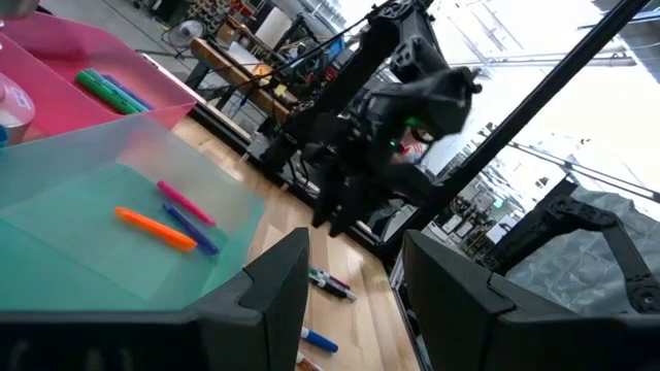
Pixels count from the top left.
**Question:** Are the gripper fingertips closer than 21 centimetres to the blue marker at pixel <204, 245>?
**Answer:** nope

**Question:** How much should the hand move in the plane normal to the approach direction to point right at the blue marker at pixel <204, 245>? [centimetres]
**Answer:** left by 16.2 centimetres, then down by 14.2 centimetres

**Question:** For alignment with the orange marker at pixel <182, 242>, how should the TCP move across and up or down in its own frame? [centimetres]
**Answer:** left by 17.6 centimetres, then down by 12.4 centimetres

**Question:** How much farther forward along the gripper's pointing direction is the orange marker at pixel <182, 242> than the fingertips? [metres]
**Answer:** 0.226 metres

